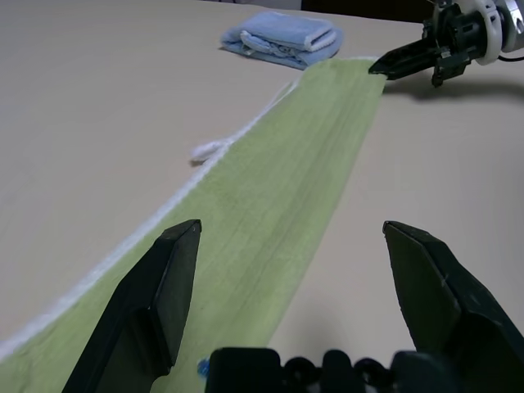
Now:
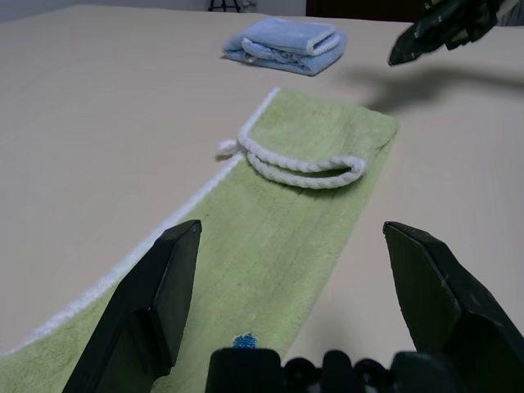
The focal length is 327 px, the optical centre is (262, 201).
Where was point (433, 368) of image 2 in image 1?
on the gripper
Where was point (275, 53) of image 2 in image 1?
[273, 47]
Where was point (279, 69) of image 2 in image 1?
[277, 63]
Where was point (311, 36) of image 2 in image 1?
[309, 32]
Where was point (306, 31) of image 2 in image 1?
[304, 26]
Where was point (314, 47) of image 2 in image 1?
[312, 43]
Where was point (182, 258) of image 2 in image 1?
on the gripper
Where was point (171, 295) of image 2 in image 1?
on the gripper
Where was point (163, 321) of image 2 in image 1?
on the gripper
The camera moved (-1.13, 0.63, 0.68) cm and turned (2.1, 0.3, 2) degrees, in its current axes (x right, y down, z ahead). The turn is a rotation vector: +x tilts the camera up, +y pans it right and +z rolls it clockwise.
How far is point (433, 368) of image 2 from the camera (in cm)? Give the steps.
In image 1: it moves with the camera, so can't triangulate
Depth by eye ~ 6.1 cm
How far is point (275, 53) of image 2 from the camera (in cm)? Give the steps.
In image 1: (273, 47)
Lens distortion: small
Without the rotation = (273, 47) rotated by (-2.1, -0.3, -2) degrees = (266, 61)
Shift in x = 266 - 275 = -9 px, too small to triangulate
Depth by eye ~ 37.1 cm
